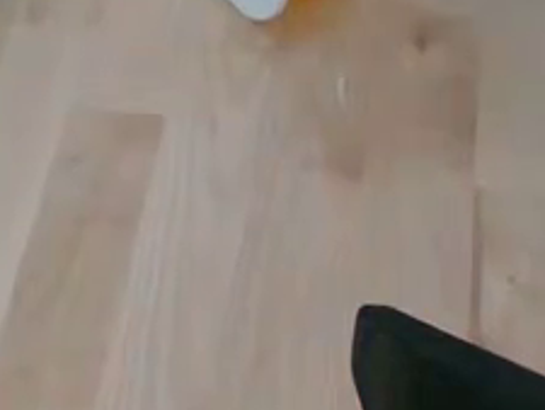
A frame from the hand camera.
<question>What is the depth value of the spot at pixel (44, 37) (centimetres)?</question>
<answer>39.9 cm.</answer>
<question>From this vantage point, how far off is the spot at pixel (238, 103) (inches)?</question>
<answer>15.1 in.</answer>
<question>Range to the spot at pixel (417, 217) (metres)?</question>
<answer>0.356 m.</answer>
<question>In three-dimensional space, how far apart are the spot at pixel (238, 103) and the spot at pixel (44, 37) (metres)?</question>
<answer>0.110 m.</answer>
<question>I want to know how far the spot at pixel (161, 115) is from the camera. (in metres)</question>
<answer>0.378 m.</answer>
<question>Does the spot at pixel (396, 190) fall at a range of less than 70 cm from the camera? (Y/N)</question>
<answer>Y.</answer>
